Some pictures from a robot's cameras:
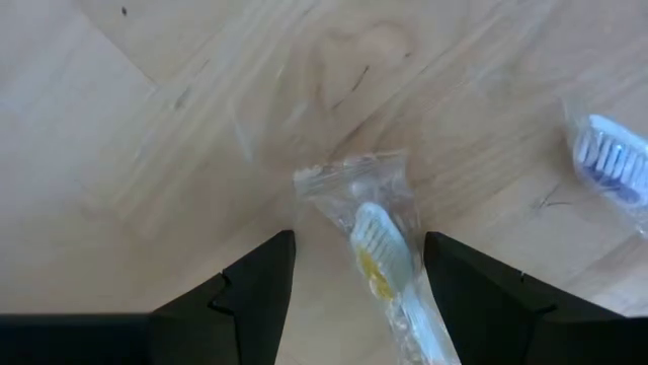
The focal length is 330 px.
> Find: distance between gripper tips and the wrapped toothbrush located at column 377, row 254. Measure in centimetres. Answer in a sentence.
It's 0.9 cm.
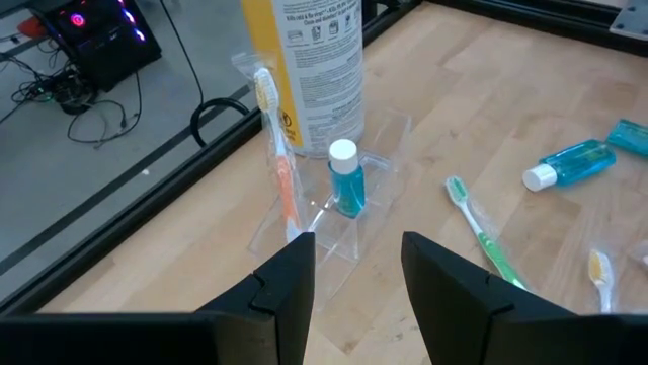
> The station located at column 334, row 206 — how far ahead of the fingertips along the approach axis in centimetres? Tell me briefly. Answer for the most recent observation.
The station located at column 334, row 206: 22.1 cm.
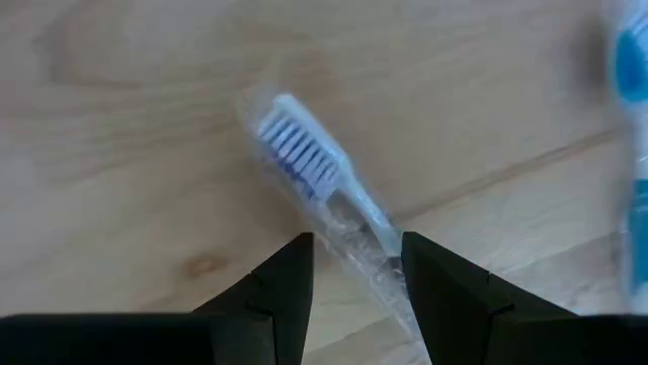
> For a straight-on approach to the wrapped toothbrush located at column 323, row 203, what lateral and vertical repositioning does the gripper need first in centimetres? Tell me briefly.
About 1.1 cm left and 1.3 cm up.
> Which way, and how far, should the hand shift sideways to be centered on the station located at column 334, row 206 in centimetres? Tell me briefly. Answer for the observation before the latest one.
Estimate: 0.3 cm left.
